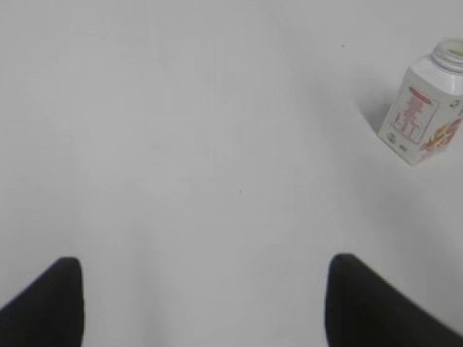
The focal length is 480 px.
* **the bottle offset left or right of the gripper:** Right: 7.6 inches
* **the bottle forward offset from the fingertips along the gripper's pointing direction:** 11.0 inches
